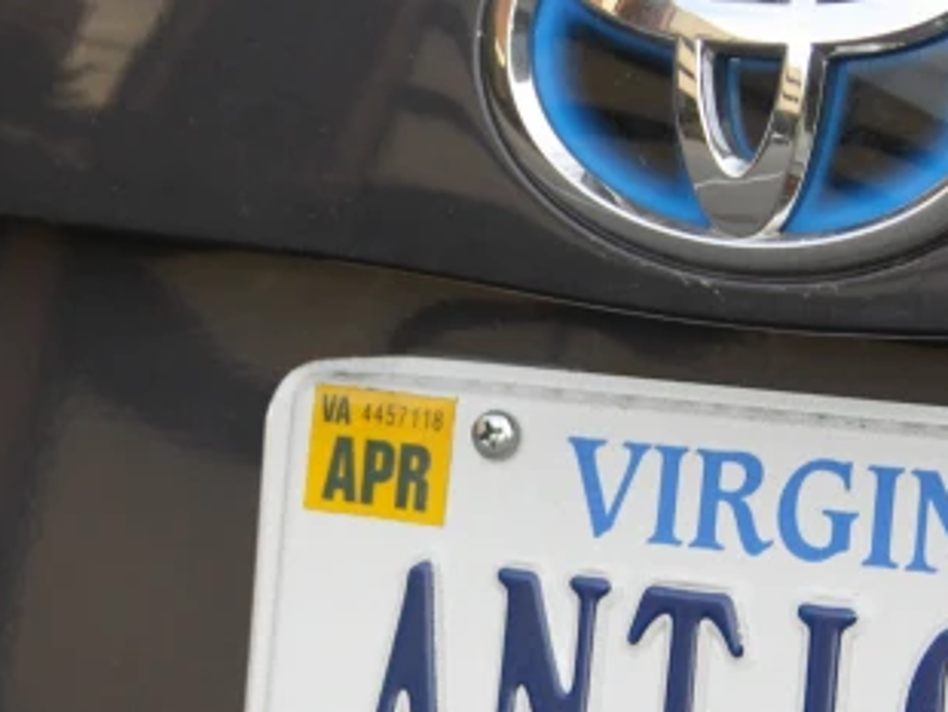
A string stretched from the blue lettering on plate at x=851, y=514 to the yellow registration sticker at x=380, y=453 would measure 4.8 inches.
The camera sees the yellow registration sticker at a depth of 41.5 inches.
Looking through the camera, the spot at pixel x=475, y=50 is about 40.1 inches away.
